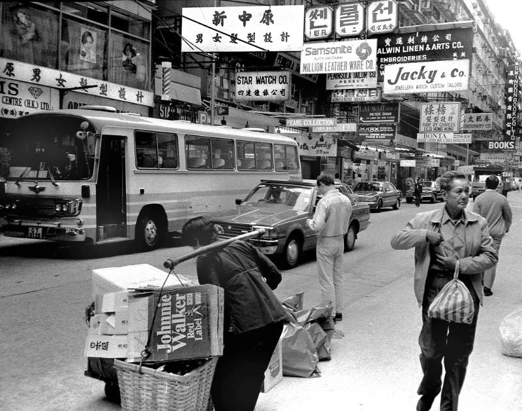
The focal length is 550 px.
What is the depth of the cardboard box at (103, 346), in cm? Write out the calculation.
Edges: (85, 343), (127, 346)
Physical size ≈ 25.0 cm
Size in pixels = sqrt((127 - 85)^2 + (346 - 343)^2) = 42 px
Depth = focal length * physical size / size in pixels = 550 * 25.0 / 42 = 327.4 cm
